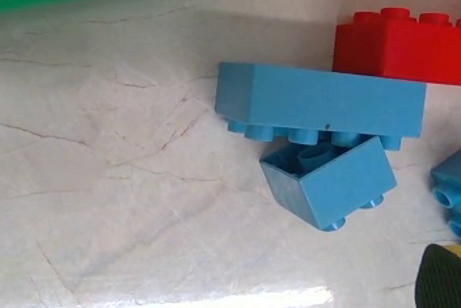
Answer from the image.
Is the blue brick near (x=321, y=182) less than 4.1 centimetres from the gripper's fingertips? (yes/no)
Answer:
no
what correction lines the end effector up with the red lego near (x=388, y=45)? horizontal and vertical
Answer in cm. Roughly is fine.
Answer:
right by 7, up by 1
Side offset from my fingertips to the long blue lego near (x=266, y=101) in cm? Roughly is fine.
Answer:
right by 3
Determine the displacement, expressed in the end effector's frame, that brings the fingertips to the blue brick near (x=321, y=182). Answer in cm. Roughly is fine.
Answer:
right by 5, down by 3, forward by 7
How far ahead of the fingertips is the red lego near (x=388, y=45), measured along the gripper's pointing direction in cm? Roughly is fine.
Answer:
9
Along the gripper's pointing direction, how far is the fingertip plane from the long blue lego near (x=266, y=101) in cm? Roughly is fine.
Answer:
7
